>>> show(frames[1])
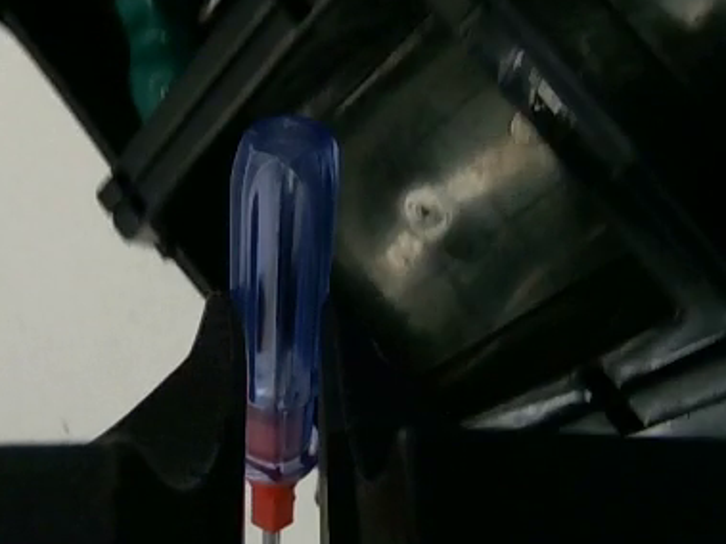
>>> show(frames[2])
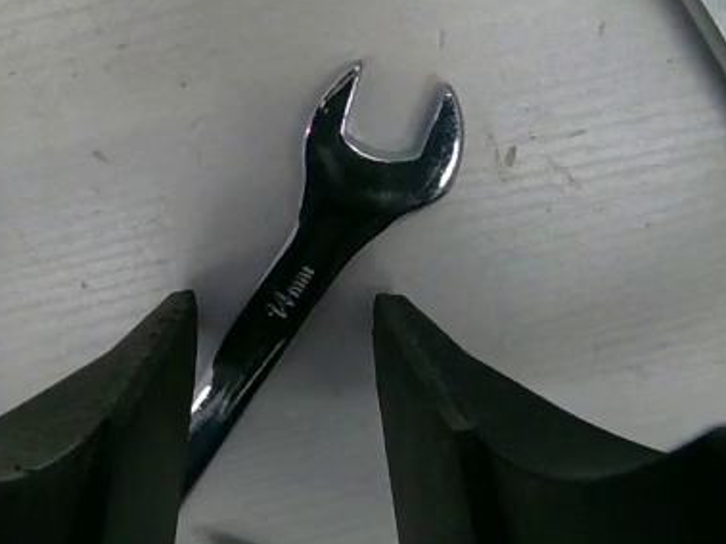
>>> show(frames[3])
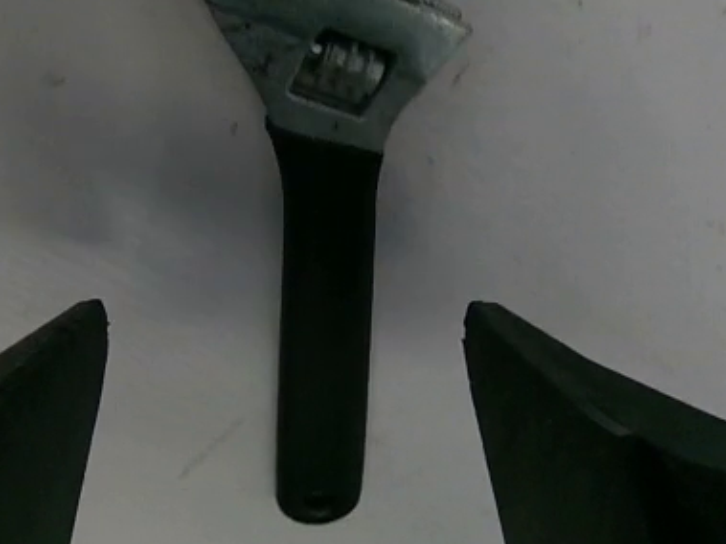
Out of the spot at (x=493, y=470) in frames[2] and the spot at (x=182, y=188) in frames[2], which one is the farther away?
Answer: The spot at (x=182, y=188) in frames[2], I'd say.
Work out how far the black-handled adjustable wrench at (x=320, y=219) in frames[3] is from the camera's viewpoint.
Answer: Depth: 6.2 in.
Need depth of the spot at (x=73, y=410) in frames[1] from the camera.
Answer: Estimated at 16.6 in.
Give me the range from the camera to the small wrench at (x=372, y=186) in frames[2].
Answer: Depth: 5.6 in.
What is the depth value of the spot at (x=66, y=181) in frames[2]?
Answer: 5.5 in or so.
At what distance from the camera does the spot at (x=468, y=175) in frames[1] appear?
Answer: That's 10.2 in.
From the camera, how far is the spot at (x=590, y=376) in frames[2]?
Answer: Around 6.3 in.
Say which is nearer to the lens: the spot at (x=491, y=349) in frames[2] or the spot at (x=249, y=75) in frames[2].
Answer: That's the spot at (x=249, y=75) in frames[2].
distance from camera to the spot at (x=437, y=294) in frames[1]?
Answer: The camera is 11.1 in from the spot at (x=437, y=294) in frames[1].
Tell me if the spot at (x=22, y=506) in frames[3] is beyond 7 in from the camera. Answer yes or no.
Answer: no
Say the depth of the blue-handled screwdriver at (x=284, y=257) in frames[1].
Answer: About 5.3 in from the camera.
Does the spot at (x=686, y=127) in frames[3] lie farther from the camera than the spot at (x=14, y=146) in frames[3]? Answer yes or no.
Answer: yes
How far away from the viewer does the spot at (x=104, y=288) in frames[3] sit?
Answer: I'd estimate 6.6 in.
